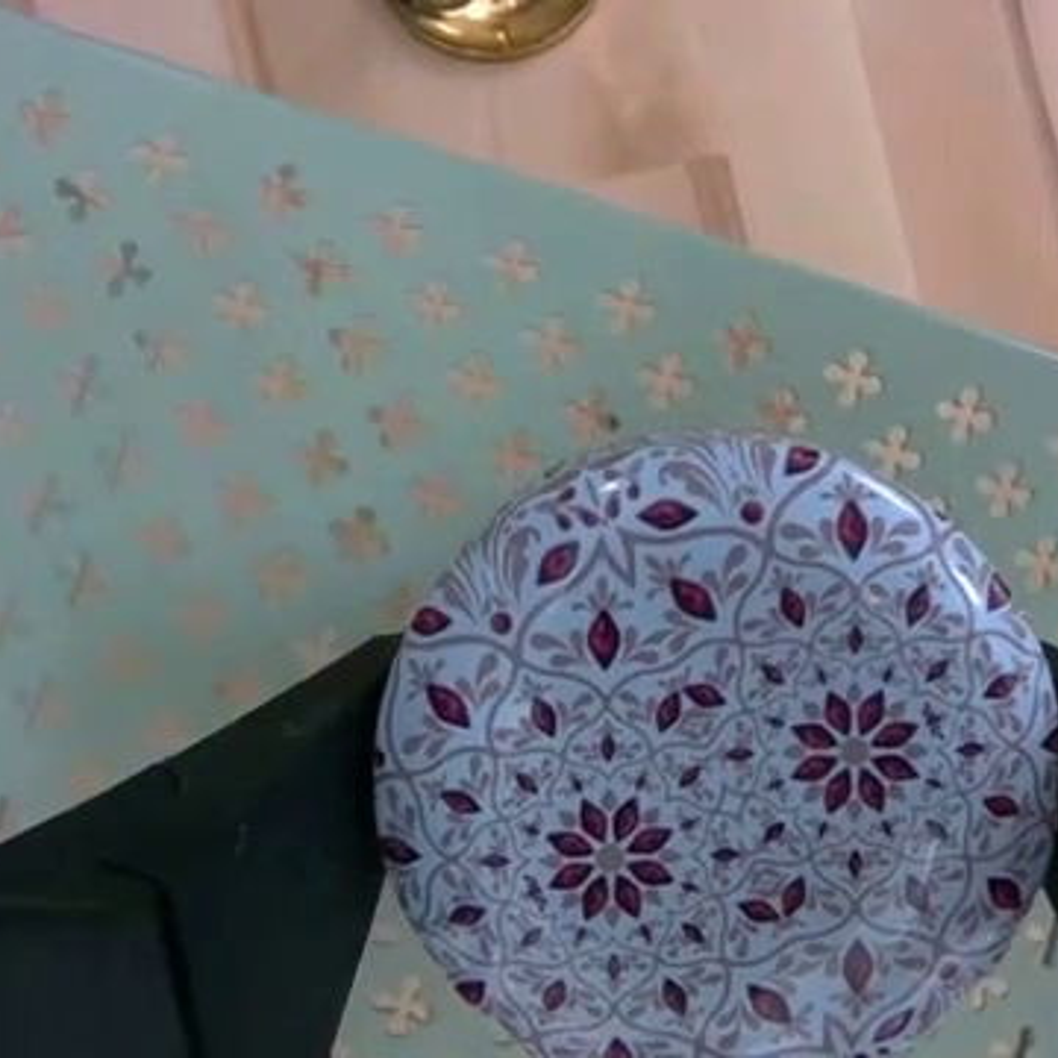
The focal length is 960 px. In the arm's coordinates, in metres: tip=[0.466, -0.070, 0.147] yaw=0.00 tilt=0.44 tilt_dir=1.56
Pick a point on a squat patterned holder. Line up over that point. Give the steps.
Squat patterned holder: pixel (721, 745)
Going straight down, the gripper lands at: (722, 684)
Error right in the picture ≈ -0.003 m
Error up in the picture ≈ -0.003 m
Picture right, in the arm's axes = (cos(yaw), sin(yaw)) = (cos(0.00), sin(0.00)) = (1.000, 0.000)
Picture up, in the arm's axes = (-sin(yaw), cos(yaw)) = (0.000, 1.000)
Move = error right · picture right + error up · picture up = -0.003 · (1.000, 0.000) + (-0.003) · (0.000, 1.000) = (-0.003, -0.003) m
Target = tip + move = (0.466, -0.070) + (-0.003, -0.003) = (0.463, -0.073) m
Length of the move = √((-0.003)² + (-0.003)²) = 0.004 m
Lined up before the move (within 0.02 m)? 0.004 < 0.02, so yes
